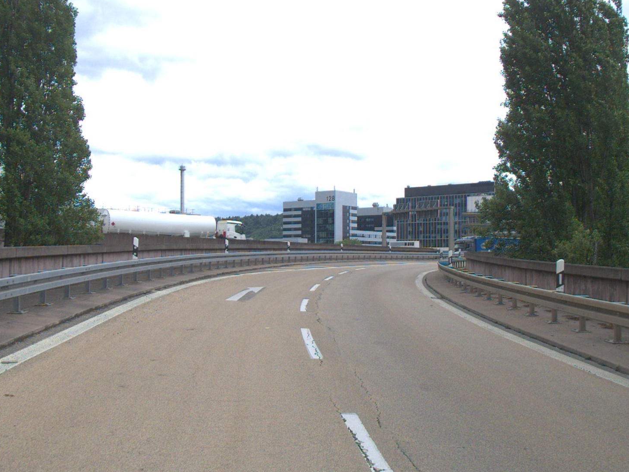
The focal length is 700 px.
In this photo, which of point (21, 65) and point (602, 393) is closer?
point (602, 393)

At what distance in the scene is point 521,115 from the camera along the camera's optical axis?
26.9 m

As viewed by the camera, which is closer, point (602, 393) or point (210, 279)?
point (602, 393)

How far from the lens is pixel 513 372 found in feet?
28.5

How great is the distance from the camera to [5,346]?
348 inches

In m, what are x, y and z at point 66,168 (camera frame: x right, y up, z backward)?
(-10.79, 2.79, -30.27)

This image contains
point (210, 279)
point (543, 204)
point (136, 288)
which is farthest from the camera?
point (543, 204)

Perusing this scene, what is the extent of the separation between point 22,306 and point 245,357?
492 cm

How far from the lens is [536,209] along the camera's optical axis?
88.7 feet

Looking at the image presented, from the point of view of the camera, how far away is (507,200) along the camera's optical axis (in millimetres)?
27248

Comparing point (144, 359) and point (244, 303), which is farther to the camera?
point (244, 303)

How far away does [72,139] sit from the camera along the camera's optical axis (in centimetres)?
3075

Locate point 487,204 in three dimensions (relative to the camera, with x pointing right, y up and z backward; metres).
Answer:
(6.73, 1.15, -27.28)

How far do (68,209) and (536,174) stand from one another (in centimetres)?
1969

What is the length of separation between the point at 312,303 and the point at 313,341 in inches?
248

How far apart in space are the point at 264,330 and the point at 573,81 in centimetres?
1921

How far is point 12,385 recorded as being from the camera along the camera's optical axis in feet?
22.4

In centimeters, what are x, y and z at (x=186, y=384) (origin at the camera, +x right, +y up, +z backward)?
(-133, -146, -721)

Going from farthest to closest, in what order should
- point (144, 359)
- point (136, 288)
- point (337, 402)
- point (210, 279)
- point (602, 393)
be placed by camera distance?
point (210, 279) → point (136, 288) → point (144, 359) → point (602, 393) → point (337, 402)

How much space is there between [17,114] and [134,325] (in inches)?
953

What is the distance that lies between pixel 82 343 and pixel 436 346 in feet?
17.0

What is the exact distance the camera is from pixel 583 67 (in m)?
26.3

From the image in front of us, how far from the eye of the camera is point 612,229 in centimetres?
2795
